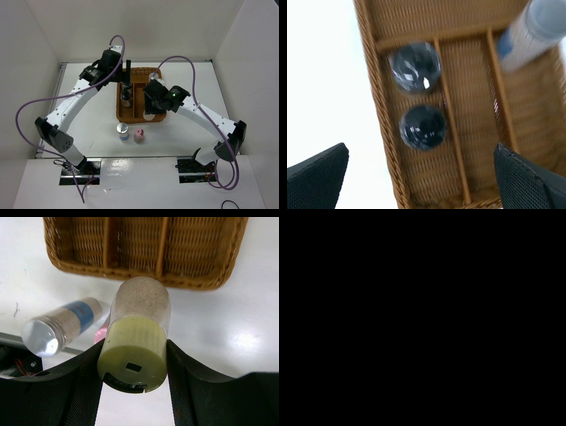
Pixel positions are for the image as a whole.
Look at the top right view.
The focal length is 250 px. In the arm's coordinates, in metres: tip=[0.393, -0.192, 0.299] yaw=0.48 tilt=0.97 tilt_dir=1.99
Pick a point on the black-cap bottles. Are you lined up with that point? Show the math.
Black-cap bottles: at (423, 127)
Going straight down, the gripper lands at: (412, 142)
Gap right in the picture ~ 0.012 m
Gap up in the picture ~ 0.019 m
Picture right, in the arm's axes = (cos(yaw), sin(yaw)) = (cos(0.48), sin(0.48)) = (0.887, 0.462)
Picture up, in the arm's axes = (-sin(yaw), cos(yaw)) = (-0.462, 0.887)
Move = gap right * picture right + gap up * picture up = 0.012 * (0.887, 0.462) + 0.019 * (-0.462, 0.887) = (0.002, 0.022) m
Target = tip + move = (0.393, -0.192) + (0.002, 0.022) = (0.395, -0.170) m
Length of the move = sqrt(0.002**2 + 0.022**2) = 0.022 m
Lined up (within 0.02 m)? 0.022 >= 0.02, so no
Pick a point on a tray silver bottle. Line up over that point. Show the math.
Tray silver bottle: at (538, 26)
Going straight down, the gripper lands at: (412, 142)
Gap right in the picture ~ 0.141 m
Gap up in the picture ~ 0.135 m
Picture right, in the arm's axes = (cos(yaw), sin(yaw)) = (cos(0.48), sin(0.48)) = (0.887, 0.462)
Picture up, in the arm's axes = (-sin(yaw), cos(yaw)) = (-0.462, 0.887)
Move = gap right * picture right + gap up * picture up = 0.141 * (0.887, 0.462) + 0.135 * (-0.462, 0.887) = (0.063, 0.185) m
Target = tip + move = (0.393, -0.192) + (0.063, 0.185) = (0.456, -0.007) m
Length of the move = sqrt(0.063**2 + 0.185**2) = 0.195 m
Already lined up (within 0.02 m)? 0.195 >= 0.02, so no
